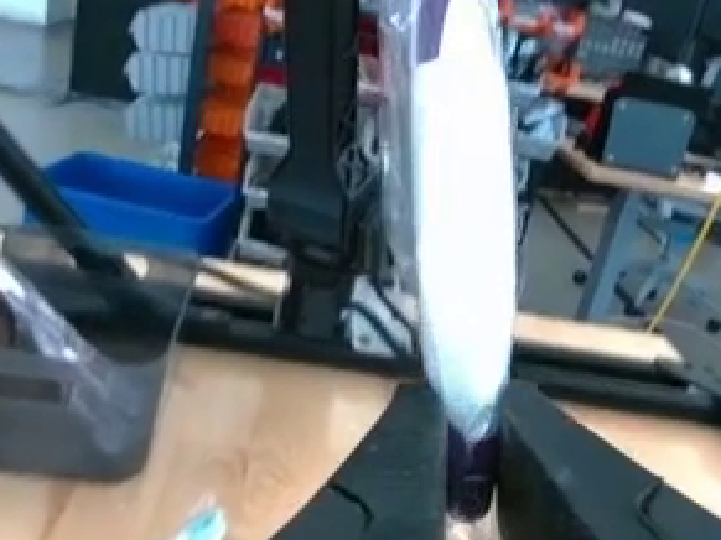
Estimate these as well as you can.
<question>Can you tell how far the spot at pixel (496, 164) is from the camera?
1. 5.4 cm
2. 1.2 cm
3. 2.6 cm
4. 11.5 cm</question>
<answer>4.</answer>
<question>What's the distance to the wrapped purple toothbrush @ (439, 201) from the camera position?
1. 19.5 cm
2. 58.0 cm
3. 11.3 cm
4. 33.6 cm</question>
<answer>3.</answer>
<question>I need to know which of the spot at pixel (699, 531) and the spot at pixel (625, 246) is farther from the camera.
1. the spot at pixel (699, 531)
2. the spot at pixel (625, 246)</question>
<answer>2.</answer>
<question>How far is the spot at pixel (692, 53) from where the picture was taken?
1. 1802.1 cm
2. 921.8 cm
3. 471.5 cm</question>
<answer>3.</answer>
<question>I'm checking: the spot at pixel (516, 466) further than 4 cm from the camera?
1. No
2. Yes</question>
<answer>2.</answer>
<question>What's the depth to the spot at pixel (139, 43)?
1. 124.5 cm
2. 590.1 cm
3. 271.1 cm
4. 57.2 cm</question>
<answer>3.</answer>
